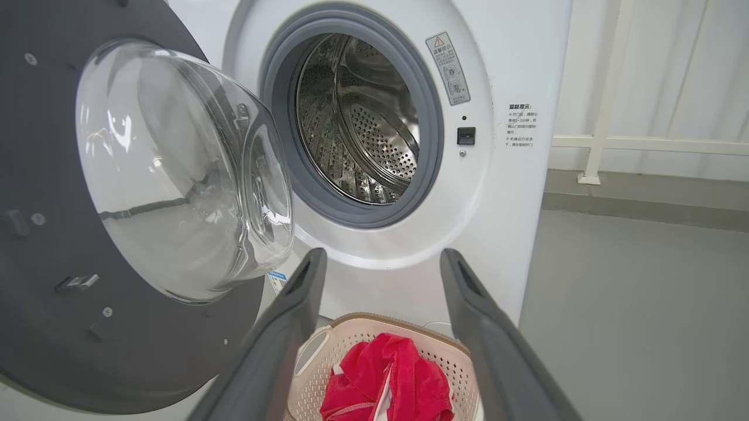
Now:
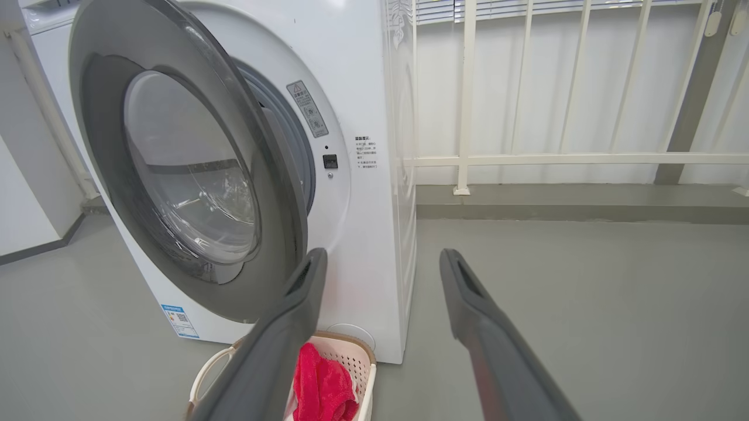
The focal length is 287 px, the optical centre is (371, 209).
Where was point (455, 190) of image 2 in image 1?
[581, 178]
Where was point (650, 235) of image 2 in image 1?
out of view
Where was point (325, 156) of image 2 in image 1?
[460, 130]
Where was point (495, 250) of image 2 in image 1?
[630, 257]
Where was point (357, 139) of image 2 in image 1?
[511, 108]
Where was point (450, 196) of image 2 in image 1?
[573, 185]
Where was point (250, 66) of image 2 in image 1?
[383, 16]
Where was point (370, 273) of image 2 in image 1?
[494, 274]
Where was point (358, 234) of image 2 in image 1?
[489, 227]
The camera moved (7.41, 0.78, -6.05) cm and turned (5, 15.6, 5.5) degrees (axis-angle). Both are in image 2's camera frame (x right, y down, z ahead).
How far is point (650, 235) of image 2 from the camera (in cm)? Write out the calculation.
Match in image 1: out of view, so can't triangulate
Estimated depth ≈ 99.4 cm
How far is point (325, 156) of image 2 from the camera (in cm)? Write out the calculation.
Match in image 1: (460, 130)
Lens distortion: small
Without the rotation = (460, 130) rotated by (-5, -15.6, -5.5) degrees = (372, 155)
Disparity in x = 372 − 325 = 47 px
Pixels from centre = 372 − 371 = 1 px
Depth = (focal length × move right − pixels from centre × move ahead) ÷ disparity = (287 × 7.41 − 1 × (-6.05)) ÷ 47 = (2126.67 − (-6.05)) ÷ 47 = 2132.72 ÷ 47 = 45.4 cm
